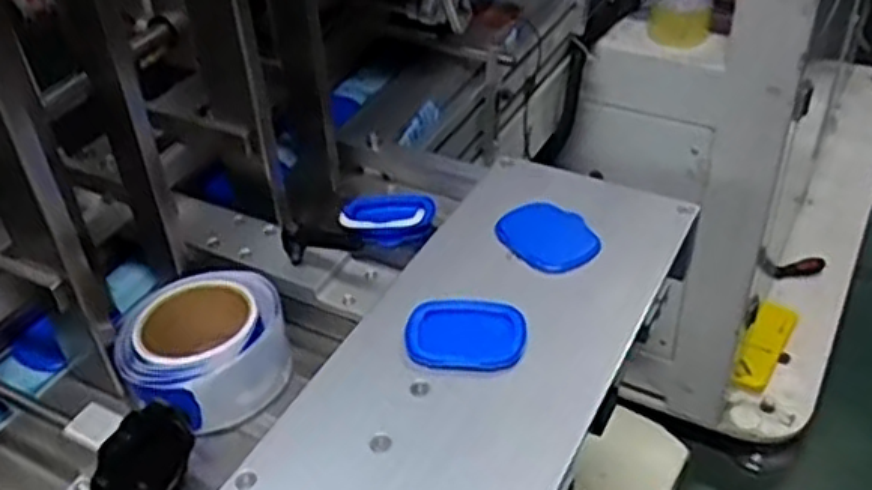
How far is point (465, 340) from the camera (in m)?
0.607
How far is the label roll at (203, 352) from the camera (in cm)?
64.1
